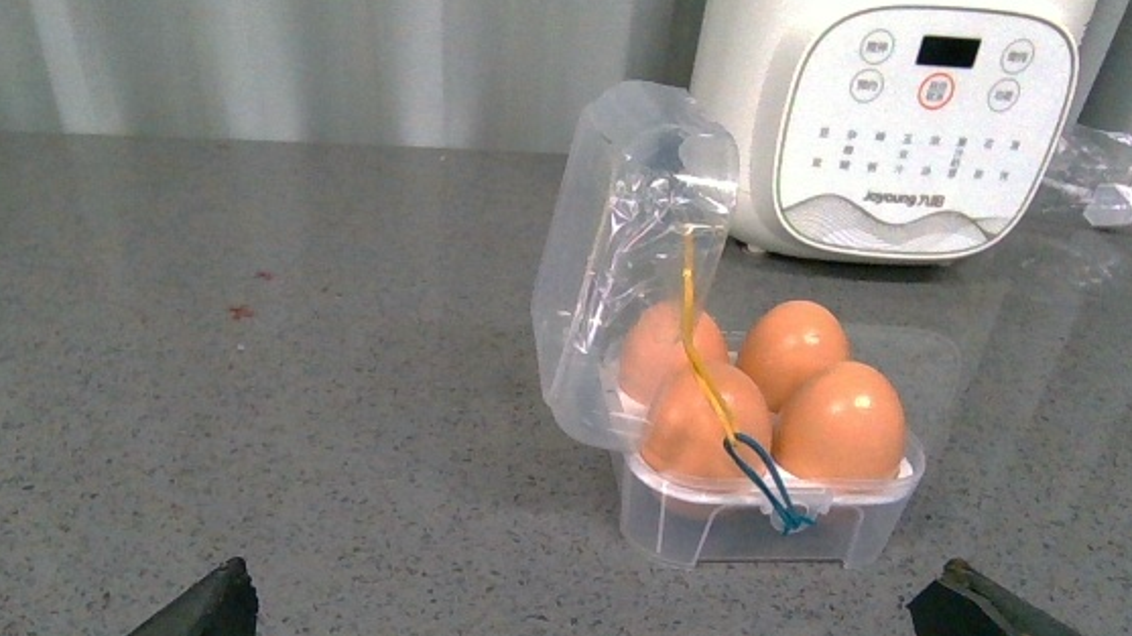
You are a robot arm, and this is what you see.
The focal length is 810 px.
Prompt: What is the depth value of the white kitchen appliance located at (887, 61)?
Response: 16.4 inches.

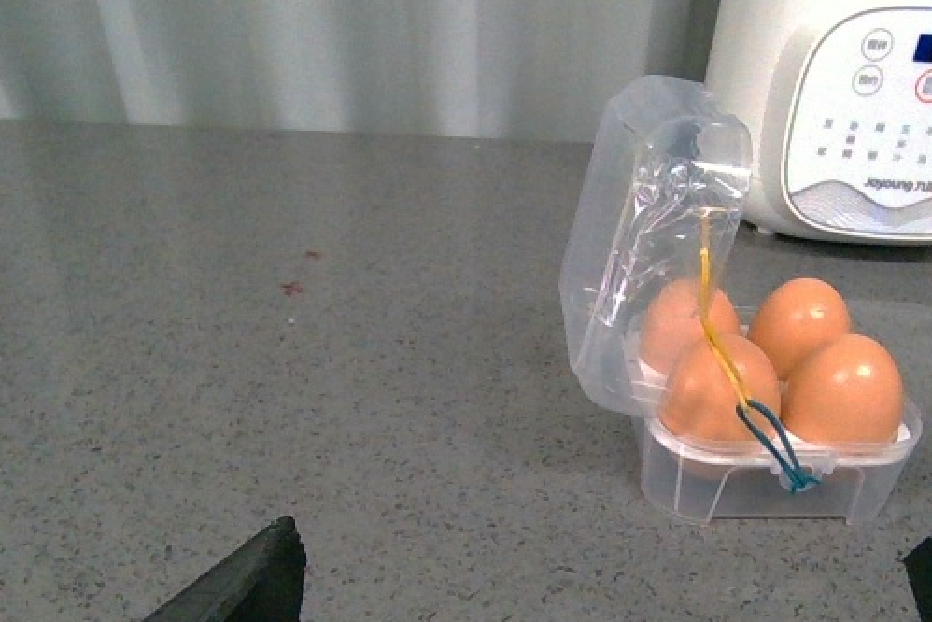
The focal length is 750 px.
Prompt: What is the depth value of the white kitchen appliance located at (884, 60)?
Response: 16.4 inches.

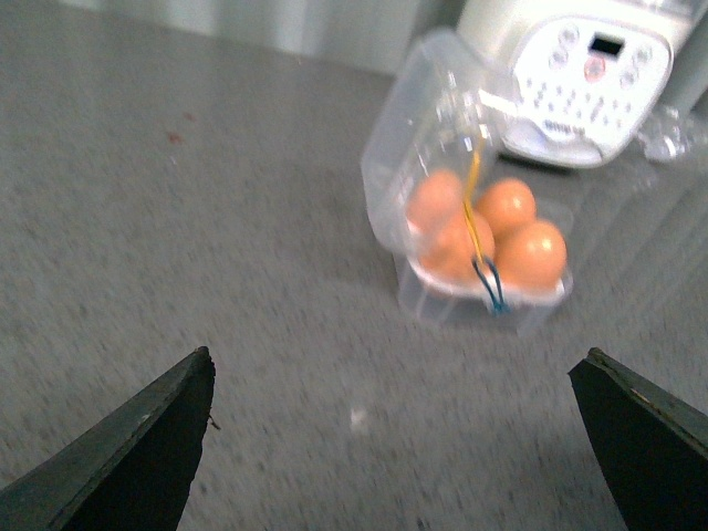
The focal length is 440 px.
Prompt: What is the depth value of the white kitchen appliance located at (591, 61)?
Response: 15.6 inches.

